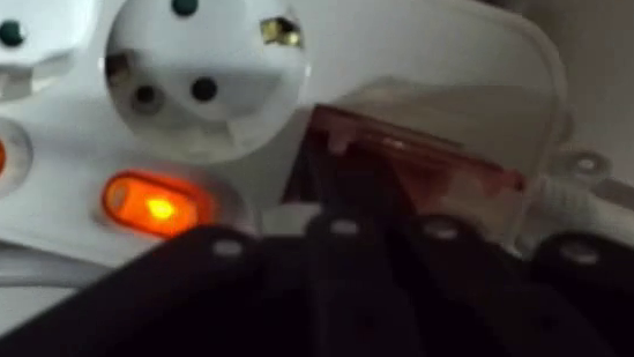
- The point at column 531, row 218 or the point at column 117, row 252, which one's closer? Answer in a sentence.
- It's the point at column 117, row 252.
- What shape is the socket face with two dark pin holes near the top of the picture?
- It is round.
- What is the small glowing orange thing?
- It is a lit switch on a power strip.
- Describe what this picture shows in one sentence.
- A white power strip with round sockets and a glowing orange switch is seen up close, with a reddish see-through item on it and dark gripper fingers in the foreground.
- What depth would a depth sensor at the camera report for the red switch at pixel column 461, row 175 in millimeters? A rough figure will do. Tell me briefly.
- Depth: 174 mm.
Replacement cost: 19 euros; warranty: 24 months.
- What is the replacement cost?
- The replacement cost is 19 euros.
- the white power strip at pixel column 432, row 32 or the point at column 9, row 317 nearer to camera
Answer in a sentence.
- I'd say the white power strip at pixel column 432, row 32.
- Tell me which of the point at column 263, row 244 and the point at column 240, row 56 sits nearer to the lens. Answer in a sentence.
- That would be the point at column 263, row 244.
